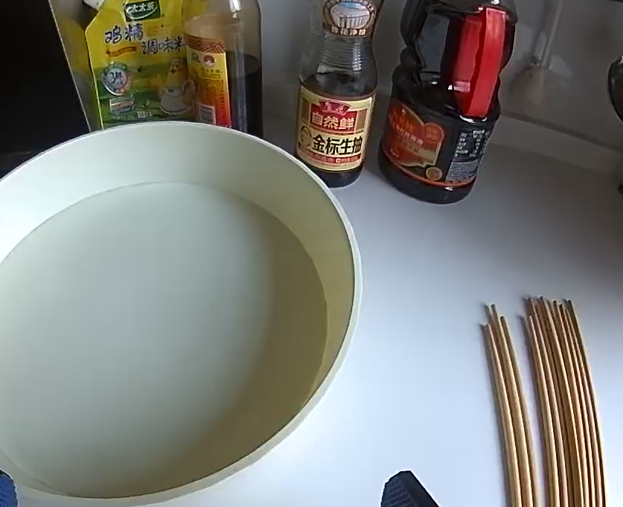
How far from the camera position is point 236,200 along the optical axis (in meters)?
0.37

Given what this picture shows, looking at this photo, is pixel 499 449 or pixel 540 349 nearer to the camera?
pixel 499 449

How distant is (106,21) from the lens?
0.39 metres

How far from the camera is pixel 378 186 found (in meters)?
0.44

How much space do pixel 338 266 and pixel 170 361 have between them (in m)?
0.12

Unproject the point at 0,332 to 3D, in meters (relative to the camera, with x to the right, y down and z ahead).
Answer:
(-0.220, 0.049, 0.268)

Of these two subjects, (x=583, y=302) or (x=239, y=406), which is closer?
(x=239, y=406)

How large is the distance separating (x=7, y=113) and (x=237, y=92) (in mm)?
246

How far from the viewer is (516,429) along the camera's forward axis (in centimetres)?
29.3

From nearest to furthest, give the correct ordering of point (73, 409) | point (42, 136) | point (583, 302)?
point (73, 409)
point (583, 302)
point (42, 136)

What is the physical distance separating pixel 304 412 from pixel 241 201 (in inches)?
8.20

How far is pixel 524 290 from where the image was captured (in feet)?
1.25

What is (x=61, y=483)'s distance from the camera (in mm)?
209

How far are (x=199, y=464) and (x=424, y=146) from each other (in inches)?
12.33

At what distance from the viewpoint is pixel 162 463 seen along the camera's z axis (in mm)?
229

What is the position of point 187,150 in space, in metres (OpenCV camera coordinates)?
(-0.096, -0.086, 0.358)

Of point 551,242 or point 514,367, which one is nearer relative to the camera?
point 514,367

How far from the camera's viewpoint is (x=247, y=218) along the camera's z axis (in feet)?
1.18

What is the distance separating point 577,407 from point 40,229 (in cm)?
46.4

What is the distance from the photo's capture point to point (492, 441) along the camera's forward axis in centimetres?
28.8

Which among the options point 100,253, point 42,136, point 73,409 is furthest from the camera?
point 42,136

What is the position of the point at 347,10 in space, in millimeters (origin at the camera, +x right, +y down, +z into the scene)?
(36, -176, 300)

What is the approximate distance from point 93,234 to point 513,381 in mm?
347
